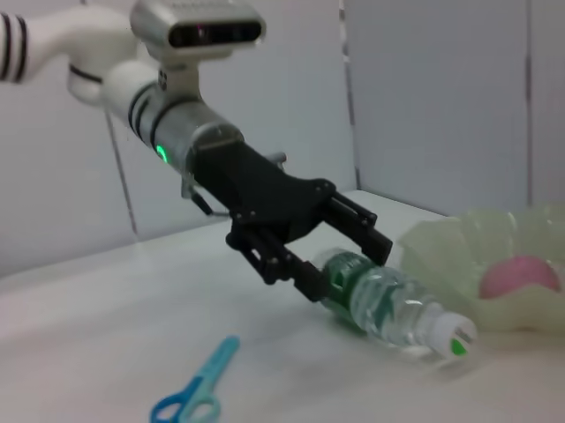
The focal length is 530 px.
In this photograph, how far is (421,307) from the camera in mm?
413

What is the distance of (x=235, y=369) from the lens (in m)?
0.446

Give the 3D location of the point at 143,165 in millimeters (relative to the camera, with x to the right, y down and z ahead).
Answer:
(-222, -73, 821)

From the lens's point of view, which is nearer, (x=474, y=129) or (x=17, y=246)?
(x=474, y=129)

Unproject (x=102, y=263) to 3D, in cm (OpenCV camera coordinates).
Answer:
(-26.2, 7.3, 76.0)

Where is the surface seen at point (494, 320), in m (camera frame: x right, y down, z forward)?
(0.163, 0.085, 0.426)

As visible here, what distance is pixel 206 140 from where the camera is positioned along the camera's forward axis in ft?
1.295

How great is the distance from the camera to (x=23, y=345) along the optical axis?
0.547 m

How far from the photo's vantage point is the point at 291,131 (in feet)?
2.967

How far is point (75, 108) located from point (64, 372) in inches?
16.48

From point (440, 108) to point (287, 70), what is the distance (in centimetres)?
27.7

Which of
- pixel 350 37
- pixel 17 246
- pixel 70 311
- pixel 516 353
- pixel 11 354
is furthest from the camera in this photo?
pixel 350 37

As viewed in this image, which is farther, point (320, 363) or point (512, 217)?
point (512, 217)

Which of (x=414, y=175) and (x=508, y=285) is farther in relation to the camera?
(x=414, y=175)

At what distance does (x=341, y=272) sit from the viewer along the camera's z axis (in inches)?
18.74

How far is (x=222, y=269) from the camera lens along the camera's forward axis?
2.217 ft

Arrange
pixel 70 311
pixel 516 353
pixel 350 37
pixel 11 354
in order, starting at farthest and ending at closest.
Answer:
pixel 350 37, pixel 70 311, pixel 11 354, pixel 516 353

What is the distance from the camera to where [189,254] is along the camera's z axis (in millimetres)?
746

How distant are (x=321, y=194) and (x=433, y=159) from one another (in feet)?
1.364

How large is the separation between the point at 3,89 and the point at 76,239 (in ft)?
0.756

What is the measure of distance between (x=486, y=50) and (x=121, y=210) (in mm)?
555

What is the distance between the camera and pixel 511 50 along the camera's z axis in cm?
58.2

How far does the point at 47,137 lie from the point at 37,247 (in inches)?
6.36
